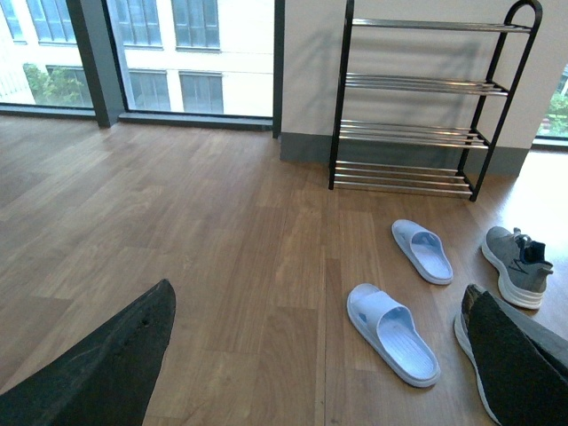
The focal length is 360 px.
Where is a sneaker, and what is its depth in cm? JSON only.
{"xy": [517, 256], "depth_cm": 81.9}
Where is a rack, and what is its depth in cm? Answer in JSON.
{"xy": [442, 181], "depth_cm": 126.6}
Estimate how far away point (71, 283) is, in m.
0.82
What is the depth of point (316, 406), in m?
0.59
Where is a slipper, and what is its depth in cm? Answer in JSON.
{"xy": [385, 323], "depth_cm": 69.9}
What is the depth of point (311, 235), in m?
0.99
